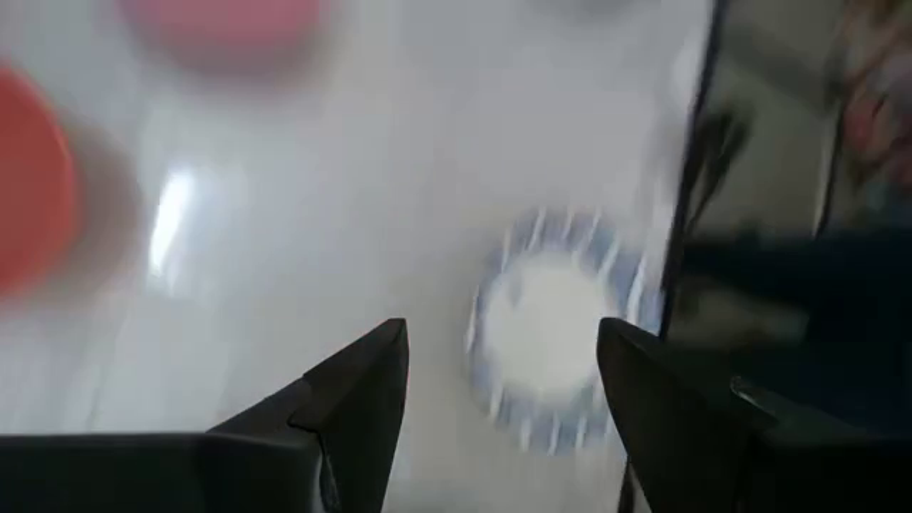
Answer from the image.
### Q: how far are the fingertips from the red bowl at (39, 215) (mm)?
About 285 millimetres from the red bowl at (39, 215).

